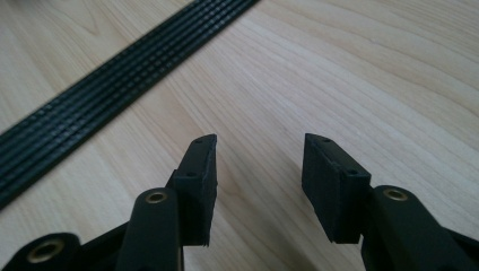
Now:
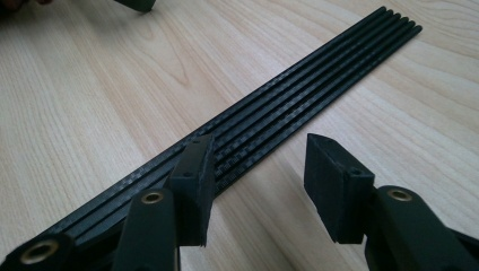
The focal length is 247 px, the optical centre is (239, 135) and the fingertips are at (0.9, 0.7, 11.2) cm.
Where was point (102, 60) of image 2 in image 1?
[20, 21]
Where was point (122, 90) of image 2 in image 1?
[39, 44]
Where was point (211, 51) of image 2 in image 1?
[119, 3]
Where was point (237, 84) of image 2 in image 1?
[139, 27]
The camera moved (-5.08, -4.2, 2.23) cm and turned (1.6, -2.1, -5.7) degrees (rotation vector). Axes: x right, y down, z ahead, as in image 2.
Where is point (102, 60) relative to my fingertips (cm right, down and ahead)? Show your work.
Same point in image 1: (20, 21)
Lens distortion: small
Corrected for the turn = (20, 21) rotated by (-1.6, 2.1, 5.7) degrees = (50, 13)
Shift in x = 50 − 102 = -52 px
Pixels from centre = 50 − 239 = -189 px
Depth = (focal length × move right − pixels from centre × move ahead) / shift = (247 × (-5.08) − (-189) × 2.23) / (-52) = (-1254.76 − (-421.47)) / (-52) = -833.29 / (-52) = 16.0 cm
Right of the camera = (x − centre x) × depth / focal length = (102 − 239) × 16.0 / 247 = -8.9 cm
Down from the camera = (y − centre y) × depth / focal length = (60 − 135) × 16.0 / 247 = -4.9 cm
From the fingertips = (right, down, depth) − fingertips = (-8.9, -4.9, 16.0) − (0.9, 0.7, 11.2) = (-9.8, -5.6, 4.8) cm
If I closed now, would that point be between the fingertips? no
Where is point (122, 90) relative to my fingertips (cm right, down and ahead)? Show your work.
Same point in image 1: (39, 44)
Lens distortion: small
Corrected for the turn = (39, 44) rotated by (-1.6, 2.1, 5.7) degrees = (65, 36)
Shift in x = 65 − 122 = -57 px
Pixels from centre = 65 − 239 = -174 px
Depth = (focal length × move right − pixels from centre × move ahead) / shift = (247 × (-5.08) − (-174) × 2.23) / (-57) = (-1254.76 − (-388.02)) / (-57) = -866.74 / (-57) = 15.2 cm
Right of the camera = (x − centre x) × depth / focal length = (122 − 239) × 15.2 / 247 = -7.2 cm
Down from the camera = (y − centre y) × depth / focal length = (90 − 135) × 15.2 / 247 = -2.8 cm
From the fingertips = (right, down, depth) − fingertips = (-7.2, -2.8, 15.2) − (0.9, 0.7, 11.2) = (-8.1, -3.5, 4.0) cm
If I closed now, would that point be between the fingertips? no
